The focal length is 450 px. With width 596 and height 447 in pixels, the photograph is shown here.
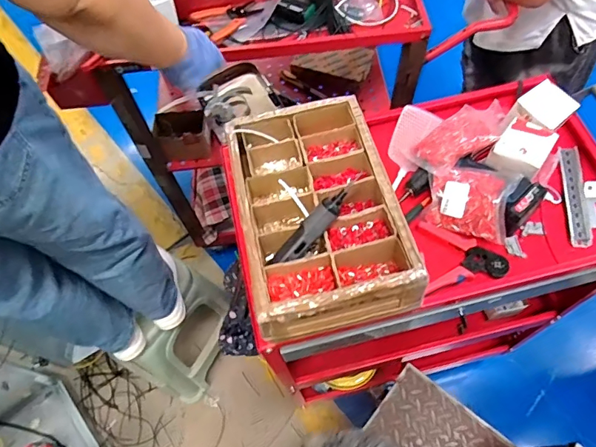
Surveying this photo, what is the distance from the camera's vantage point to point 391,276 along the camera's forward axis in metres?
0.642

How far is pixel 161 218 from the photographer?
1914mm

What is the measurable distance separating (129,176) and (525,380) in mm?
1727

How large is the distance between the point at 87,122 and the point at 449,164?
5.919ft

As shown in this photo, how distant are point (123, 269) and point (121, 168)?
122.8cm

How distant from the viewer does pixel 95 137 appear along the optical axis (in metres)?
2.119

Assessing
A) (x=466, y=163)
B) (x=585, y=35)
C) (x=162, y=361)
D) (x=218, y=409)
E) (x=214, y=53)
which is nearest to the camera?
(x=214, y=53)

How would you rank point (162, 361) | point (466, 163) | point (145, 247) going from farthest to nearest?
point (162, 361)
point (145, 247)
point (466, 163)

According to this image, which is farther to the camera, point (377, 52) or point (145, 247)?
point (377, 52)

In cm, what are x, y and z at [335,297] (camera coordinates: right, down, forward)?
(5.3, 10.5, 64.4)

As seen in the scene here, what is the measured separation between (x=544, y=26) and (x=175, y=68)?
2.923 feet

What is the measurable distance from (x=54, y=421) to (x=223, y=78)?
4.100 ft

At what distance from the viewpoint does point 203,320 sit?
1598 mm

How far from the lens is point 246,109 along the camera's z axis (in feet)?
4.267

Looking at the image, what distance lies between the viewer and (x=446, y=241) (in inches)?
31.76

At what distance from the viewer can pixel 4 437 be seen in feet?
4.574

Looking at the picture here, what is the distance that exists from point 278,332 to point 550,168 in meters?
0.605

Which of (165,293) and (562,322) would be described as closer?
(165,293)

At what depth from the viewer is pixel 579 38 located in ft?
3.520

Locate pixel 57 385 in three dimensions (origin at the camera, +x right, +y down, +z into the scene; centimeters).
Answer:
(-79.9, 54.1, 153.9)

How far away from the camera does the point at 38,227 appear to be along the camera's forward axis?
671 millimetres

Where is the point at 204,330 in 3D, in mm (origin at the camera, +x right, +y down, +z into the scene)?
(-325, 374, 1600)

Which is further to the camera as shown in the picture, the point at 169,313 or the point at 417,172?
the point at 169,313
